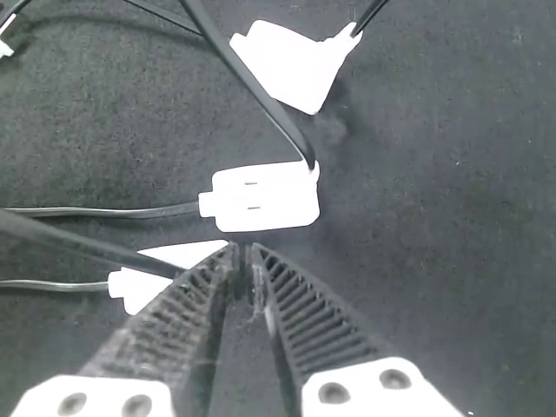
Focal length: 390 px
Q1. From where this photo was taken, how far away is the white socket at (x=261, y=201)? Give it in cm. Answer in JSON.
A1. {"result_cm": 18.0}

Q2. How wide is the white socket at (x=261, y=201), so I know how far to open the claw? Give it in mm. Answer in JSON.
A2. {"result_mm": 31}

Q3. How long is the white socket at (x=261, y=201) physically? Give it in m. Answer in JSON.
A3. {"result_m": 0.056}

